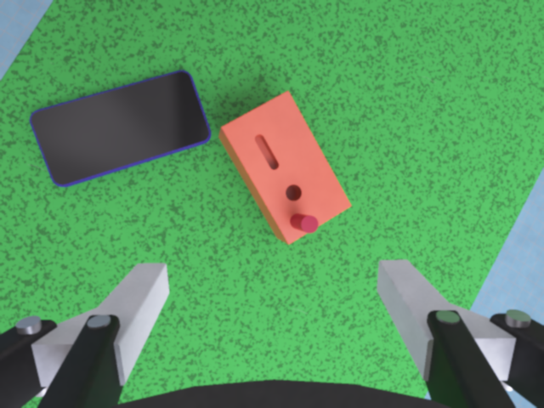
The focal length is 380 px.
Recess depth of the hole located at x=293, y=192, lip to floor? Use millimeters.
21
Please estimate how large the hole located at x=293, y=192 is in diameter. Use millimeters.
14
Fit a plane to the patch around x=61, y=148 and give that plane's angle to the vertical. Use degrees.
90
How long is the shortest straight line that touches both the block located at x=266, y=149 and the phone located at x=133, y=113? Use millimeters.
7
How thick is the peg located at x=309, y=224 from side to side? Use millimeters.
14
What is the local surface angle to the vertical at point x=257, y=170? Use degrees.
90
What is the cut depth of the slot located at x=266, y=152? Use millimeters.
13
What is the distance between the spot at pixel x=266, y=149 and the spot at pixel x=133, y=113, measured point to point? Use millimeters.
126
